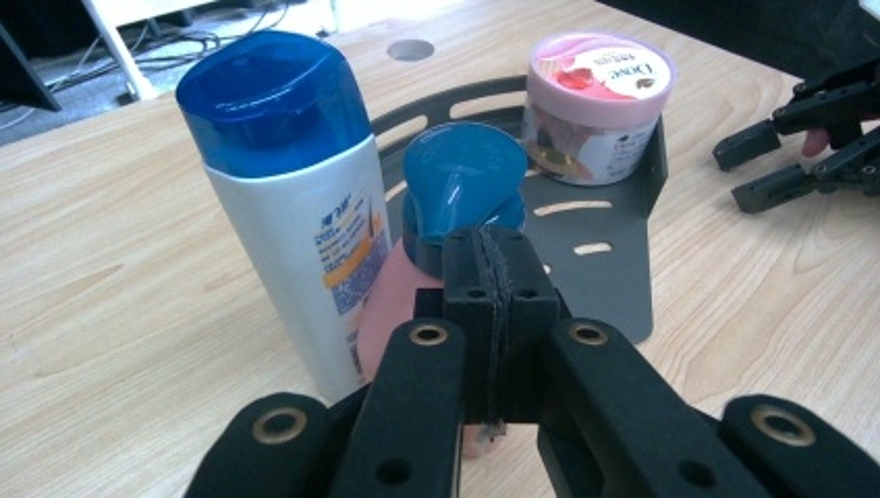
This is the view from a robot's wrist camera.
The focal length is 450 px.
Across, is the pink-lidded tub at (596, 102) bigger than 200 mm? (Y/N)
Answer:
N
Estimate the camera's range to the pink-lidded tub at (596, 102). Give it in millimeters. Just the number.
Answer:
275
